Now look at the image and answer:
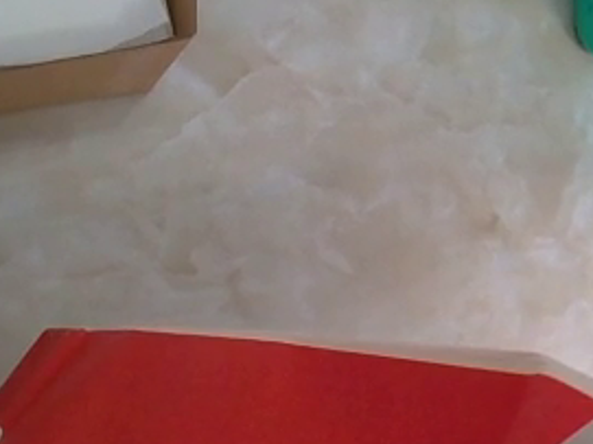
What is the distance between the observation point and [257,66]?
1.244 ft

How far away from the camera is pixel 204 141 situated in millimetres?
364

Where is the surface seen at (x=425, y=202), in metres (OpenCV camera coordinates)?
(0.061, -0.009, 0.403)

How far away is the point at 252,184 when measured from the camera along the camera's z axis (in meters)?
0.369

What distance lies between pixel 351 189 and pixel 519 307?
10.5 cm

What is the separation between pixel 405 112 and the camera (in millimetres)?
406

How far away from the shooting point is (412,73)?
411mm

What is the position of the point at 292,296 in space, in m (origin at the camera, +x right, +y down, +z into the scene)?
(-0.001, 0.032, 0.368)

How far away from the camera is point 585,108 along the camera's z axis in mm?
453

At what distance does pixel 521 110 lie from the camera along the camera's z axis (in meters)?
0.435

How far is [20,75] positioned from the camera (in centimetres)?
29.3

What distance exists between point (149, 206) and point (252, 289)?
52 millimetres

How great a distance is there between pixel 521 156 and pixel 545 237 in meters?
0.043

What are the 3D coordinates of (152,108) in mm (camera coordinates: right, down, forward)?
(-56, -44, 358)

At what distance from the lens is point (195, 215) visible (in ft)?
1.172
